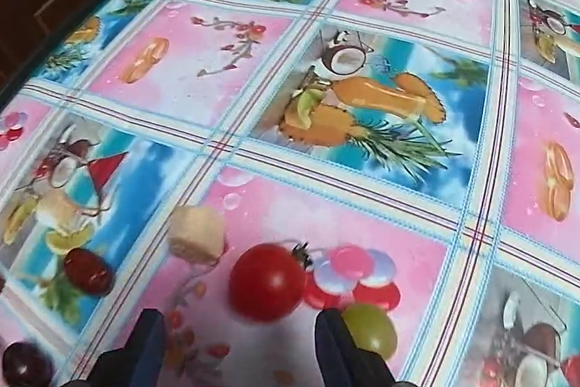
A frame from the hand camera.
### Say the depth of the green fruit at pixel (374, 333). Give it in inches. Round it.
5

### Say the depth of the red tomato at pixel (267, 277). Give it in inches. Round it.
6

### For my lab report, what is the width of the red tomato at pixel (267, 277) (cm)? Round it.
3

